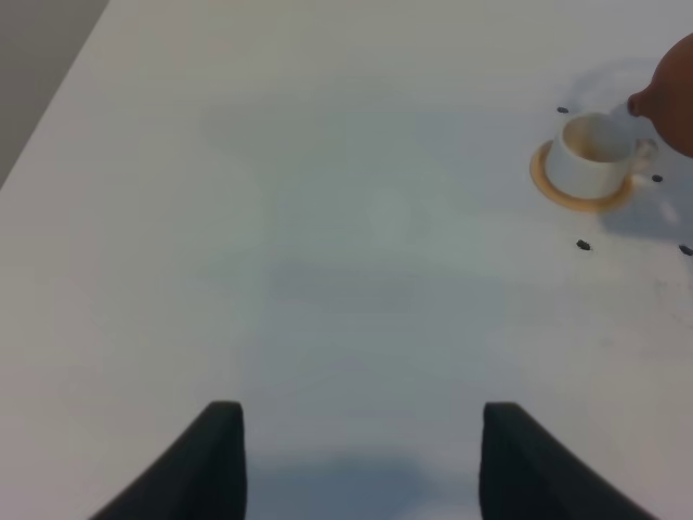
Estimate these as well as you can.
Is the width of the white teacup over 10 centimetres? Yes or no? no
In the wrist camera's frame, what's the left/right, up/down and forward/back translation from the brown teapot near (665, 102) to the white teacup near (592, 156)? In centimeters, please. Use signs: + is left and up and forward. (+1.1, -1.7, +8.1)
